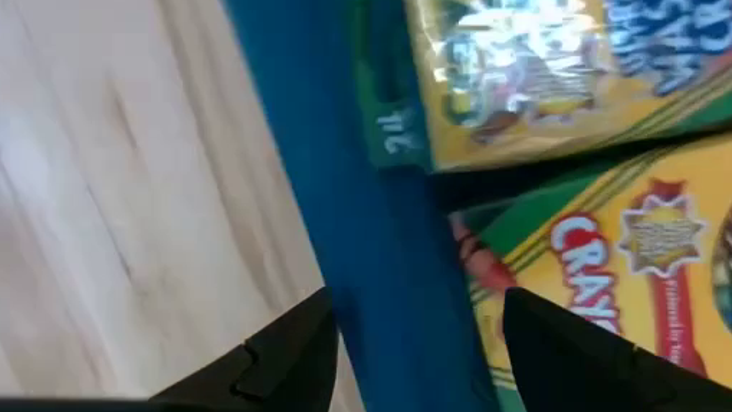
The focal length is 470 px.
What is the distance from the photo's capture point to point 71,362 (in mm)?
190

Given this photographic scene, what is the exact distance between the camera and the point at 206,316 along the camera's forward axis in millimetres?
178

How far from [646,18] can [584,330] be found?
73mm

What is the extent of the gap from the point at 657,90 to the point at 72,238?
0.197 metres

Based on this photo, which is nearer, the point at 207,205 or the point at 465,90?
the point at 465,90

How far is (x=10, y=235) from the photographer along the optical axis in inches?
7.17

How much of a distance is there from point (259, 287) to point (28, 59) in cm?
11.4

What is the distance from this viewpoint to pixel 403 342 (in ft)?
0.396

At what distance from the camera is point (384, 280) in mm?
119

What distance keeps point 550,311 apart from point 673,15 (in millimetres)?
73

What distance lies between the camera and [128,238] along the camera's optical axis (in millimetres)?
176

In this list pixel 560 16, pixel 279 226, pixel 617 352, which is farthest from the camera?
pixel 279 226

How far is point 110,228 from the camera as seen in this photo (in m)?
0.176

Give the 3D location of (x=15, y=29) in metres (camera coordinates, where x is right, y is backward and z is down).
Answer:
(-0.121, -0.166, -0.061)

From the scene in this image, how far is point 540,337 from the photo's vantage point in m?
0.083

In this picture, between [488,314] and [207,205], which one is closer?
[488,314]

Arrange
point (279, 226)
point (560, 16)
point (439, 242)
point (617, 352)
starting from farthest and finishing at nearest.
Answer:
point (279, 226), point (439, 242), point (560, 16), point (617, 352)

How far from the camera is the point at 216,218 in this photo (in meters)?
0.170

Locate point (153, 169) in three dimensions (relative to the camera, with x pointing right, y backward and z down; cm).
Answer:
(-7.6, -16.9, -1.3)

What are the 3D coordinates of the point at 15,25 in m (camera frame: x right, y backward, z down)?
(-0.121, -0.166, -0.062)

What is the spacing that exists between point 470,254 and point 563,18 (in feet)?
0.203

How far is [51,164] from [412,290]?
0.469 ft

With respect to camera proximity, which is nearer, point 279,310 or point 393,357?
point 393,357
